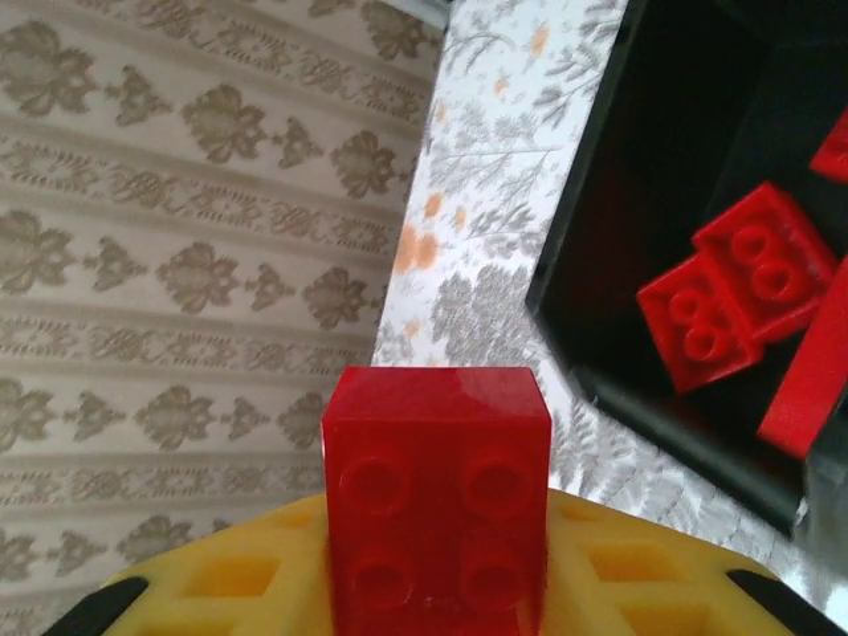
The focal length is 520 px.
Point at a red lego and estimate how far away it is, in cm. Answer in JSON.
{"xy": [437, 451], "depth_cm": 7.0}
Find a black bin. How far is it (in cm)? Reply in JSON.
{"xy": [720, 100], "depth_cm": 20.8}
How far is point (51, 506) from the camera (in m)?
0.47
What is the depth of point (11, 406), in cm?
43.6
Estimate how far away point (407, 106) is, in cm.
53.8
